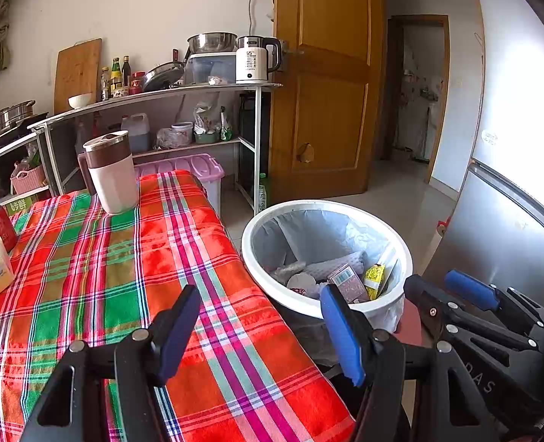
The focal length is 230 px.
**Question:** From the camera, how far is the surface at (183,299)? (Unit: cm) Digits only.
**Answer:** 9.6

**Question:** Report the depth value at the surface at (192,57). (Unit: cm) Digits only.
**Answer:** 89.7

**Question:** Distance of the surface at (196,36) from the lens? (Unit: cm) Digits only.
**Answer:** 85.6

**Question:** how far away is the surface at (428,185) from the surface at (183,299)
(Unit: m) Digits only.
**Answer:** 2.723

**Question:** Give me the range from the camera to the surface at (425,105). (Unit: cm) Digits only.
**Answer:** 262.4

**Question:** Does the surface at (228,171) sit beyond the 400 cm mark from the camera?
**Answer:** no

